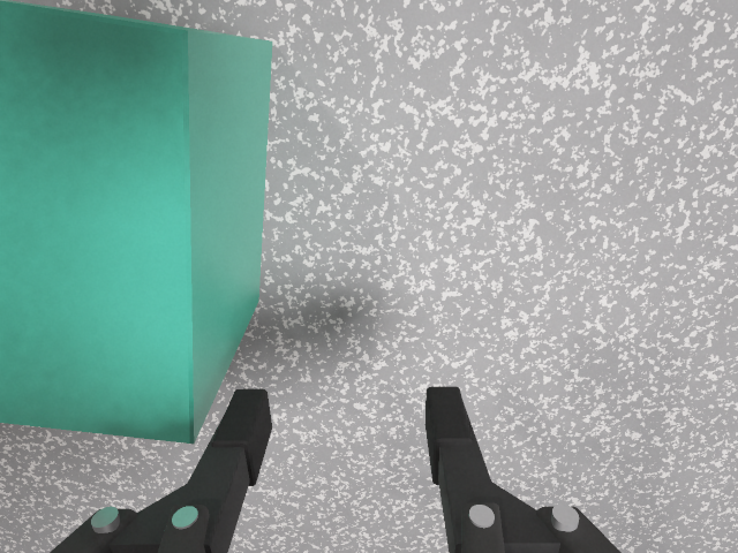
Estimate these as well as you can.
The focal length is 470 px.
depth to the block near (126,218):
10 cm
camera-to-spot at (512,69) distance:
16 cm
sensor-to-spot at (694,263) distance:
19 cm
